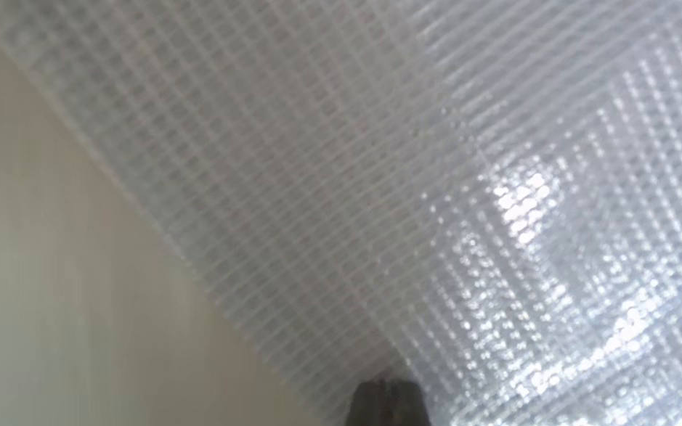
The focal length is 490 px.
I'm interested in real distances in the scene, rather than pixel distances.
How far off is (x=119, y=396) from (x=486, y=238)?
0.076 m

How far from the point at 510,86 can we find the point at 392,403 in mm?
55

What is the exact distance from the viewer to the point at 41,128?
8.6 cm

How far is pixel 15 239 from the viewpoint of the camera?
0.305ft

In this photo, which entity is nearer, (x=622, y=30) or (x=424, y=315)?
(x=622, y=30)

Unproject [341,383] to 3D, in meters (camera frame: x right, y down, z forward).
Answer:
(0.001, 0.031, 0.106)

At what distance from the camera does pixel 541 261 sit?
0.293 ft

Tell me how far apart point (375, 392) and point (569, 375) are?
0.040 m

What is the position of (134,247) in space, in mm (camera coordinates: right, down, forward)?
(-37, 5, 94)

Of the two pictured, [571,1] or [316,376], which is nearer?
[571,1]

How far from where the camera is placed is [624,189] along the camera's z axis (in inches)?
3.23

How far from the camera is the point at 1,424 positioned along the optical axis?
106 mm

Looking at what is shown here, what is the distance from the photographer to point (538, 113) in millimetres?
78

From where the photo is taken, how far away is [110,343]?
0.101 metres

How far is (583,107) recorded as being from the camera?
0.253 ft

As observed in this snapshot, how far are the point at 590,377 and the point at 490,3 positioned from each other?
0.073 metres

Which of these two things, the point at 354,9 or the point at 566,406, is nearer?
the point at 354,9

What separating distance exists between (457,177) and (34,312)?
0.262 ft

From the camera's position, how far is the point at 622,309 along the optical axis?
0.092 meters

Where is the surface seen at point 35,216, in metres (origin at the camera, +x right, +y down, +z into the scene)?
(-0.052, 0.000, 0.091)

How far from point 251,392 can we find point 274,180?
4.2 cm
